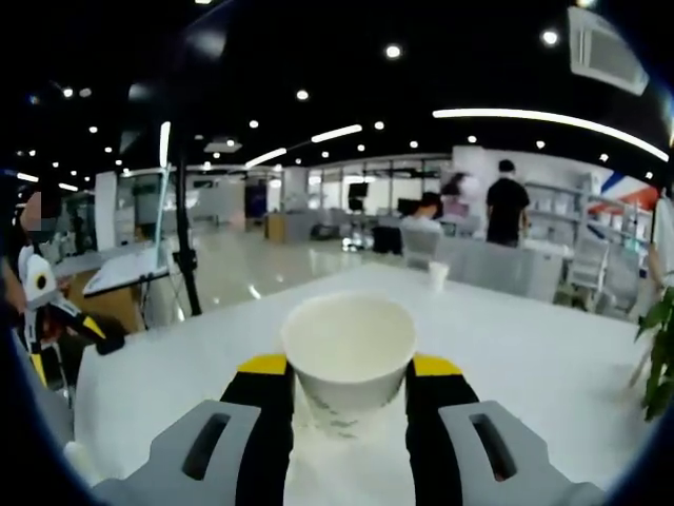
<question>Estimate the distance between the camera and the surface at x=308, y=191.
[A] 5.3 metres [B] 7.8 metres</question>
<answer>[A]</answer>
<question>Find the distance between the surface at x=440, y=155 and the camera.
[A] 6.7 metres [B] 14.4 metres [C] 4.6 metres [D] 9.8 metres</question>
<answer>[C]</answer>
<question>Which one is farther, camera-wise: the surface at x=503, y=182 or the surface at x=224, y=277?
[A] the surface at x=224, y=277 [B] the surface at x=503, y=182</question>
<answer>[A]</answer>
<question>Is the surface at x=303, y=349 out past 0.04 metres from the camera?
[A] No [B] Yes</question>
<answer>[B]</answer>
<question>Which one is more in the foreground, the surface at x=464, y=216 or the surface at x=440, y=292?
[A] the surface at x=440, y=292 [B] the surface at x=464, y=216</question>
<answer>[A]</answer>
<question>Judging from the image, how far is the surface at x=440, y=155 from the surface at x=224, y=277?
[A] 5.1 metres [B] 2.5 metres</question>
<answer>[A]</answer>
